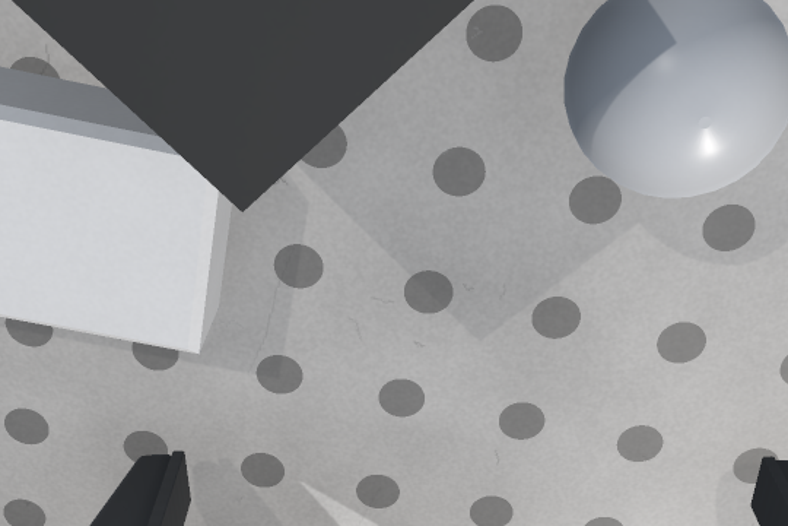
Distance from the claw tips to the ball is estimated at 7 cm.
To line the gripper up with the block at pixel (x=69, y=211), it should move 5 cm to the left and 5 cm up.
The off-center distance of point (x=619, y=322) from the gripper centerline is 2 cm to the right.
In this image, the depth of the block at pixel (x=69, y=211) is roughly 12 cm.
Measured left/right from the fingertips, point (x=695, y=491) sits 4 cm to the right.
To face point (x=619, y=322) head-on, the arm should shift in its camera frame up.
